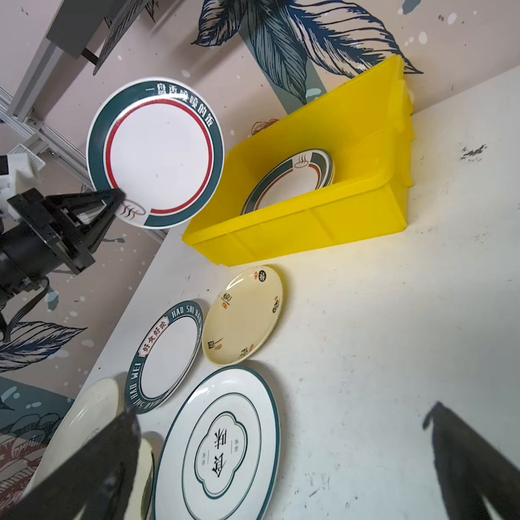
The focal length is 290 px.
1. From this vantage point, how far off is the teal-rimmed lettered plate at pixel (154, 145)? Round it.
Its depth is about 15 inches.
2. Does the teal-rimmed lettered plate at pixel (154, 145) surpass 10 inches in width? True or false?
false
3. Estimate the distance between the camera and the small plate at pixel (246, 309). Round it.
About 18 inches.
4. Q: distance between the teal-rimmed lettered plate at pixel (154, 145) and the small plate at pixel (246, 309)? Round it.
Straight line: 10 inches.
